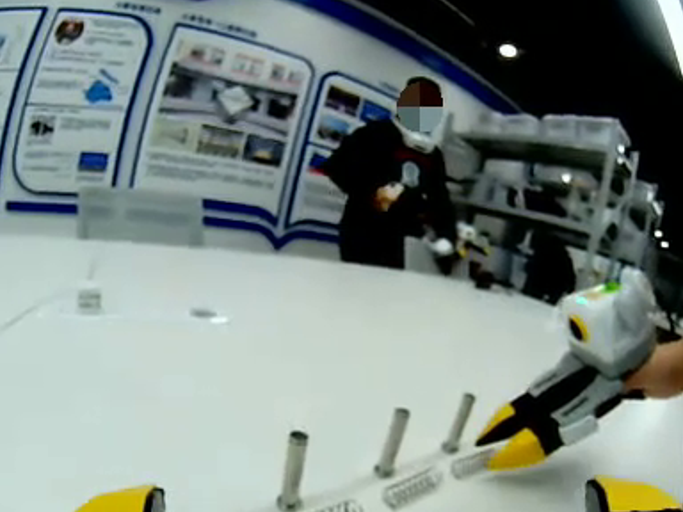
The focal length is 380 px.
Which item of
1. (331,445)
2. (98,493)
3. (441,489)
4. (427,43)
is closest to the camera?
(98,493)

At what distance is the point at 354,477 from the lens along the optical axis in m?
0.243

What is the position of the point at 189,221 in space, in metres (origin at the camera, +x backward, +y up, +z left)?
(-1.148, 0.123, 0.490)

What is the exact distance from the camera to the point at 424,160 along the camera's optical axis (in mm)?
1601

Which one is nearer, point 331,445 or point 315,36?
point 331,445

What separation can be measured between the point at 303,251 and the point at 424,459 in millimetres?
2269

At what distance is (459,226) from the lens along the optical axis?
5.381 ft

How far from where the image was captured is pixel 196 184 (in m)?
2.049

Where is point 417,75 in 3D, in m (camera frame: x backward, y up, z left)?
(-2.631, 1.408, -0.546)

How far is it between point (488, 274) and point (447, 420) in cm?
129.4

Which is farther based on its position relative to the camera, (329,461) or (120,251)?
(120,251)

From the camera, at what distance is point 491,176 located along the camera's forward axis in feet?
8.840

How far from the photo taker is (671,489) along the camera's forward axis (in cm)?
22.9

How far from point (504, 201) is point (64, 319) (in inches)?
102.13

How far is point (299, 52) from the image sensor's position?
7.051ft

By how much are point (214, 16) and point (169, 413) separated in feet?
7.508

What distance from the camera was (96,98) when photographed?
1.610 m

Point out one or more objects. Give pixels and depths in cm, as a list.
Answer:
- person [406, 178]: 155.2 cm
